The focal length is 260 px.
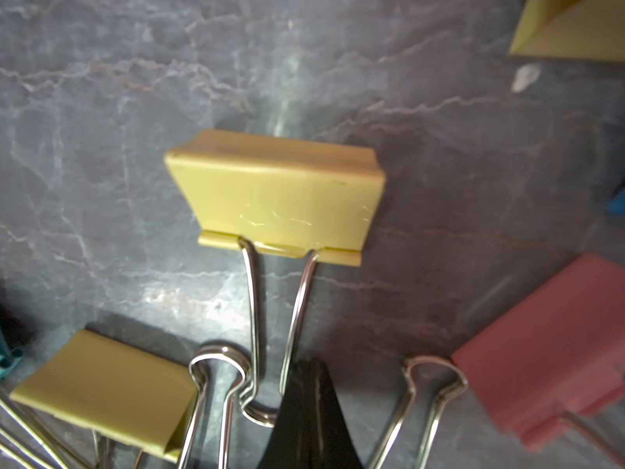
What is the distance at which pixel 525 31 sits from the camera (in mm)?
68

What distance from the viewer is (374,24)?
0.232ft

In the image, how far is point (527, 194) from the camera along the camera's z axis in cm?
7.7

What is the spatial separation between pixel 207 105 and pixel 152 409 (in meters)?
0.097

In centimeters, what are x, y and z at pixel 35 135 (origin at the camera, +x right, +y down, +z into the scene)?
(-9.3, -3.1, 8.5)

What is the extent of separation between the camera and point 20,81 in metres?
0.082

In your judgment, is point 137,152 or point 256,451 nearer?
point 137,152

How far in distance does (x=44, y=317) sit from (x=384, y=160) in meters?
0.139

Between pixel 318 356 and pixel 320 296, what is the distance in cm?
2.2

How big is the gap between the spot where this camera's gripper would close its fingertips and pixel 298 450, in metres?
0.034

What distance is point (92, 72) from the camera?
79 mm

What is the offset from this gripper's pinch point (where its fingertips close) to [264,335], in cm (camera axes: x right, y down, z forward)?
(-1.6, -1.5, -0.1)

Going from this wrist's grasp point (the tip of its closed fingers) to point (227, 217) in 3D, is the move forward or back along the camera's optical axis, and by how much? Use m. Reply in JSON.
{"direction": "back", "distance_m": 0.022}

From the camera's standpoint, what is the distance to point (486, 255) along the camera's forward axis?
0.082 meters

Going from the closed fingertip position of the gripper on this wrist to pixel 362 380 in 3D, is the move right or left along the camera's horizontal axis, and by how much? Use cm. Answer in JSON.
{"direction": "right", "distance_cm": 1.9}

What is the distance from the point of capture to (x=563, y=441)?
0.311 ft

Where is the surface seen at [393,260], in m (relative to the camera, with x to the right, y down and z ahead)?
(0.026, 0.008, 0.085)

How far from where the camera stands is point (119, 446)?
0.114 meters

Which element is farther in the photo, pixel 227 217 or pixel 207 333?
pixel 207 333

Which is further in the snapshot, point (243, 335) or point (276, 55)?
point (243, 335)

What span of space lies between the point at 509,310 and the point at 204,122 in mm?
111

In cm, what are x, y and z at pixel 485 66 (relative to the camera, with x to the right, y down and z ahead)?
(4.6, -4.2, 7.1)

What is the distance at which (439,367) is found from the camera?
0.092m

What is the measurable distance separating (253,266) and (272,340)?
0.027 m
